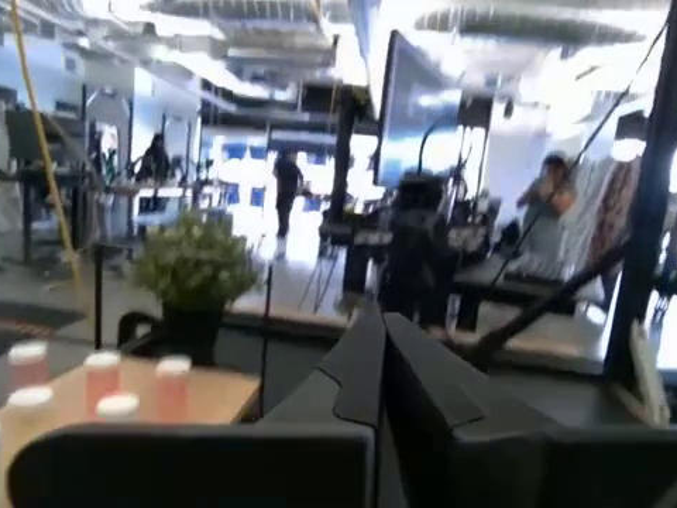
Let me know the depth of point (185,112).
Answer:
about 156.9 inches
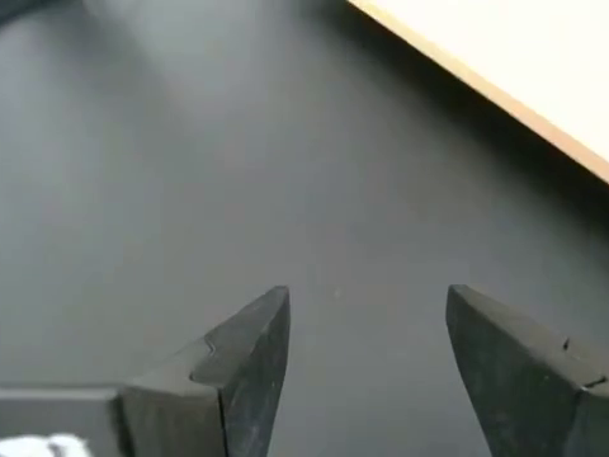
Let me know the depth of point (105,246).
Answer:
about 10.4 inches
